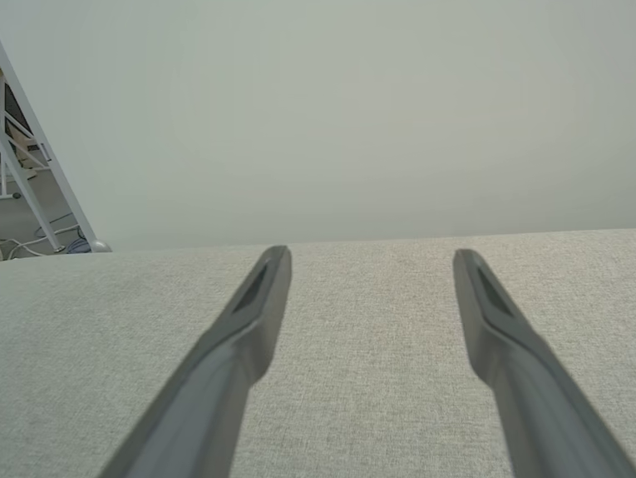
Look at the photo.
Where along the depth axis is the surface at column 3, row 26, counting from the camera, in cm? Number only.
67.9

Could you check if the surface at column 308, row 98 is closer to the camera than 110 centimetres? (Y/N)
Y

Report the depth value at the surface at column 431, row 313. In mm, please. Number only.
320

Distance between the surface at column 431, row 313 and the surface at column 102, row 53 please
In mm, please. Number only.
649

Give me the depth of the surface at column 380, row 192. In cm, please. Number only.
65.3

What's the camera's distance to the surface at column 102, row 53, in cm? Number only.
65.6

